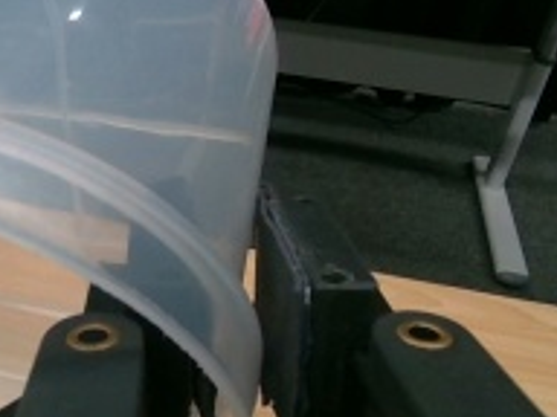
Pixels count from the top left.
The scene depth at the point at (306, 125) is 1.98 m.
The point at (483, 33) is farther from the camera than the point at (378, 377) by 1.79 m.
Of the point at (430, 117) and the point at (552, 288), the shallower in depth is the point at (552, 288).
The depth of the point at (79, 363) is 0.06 m.
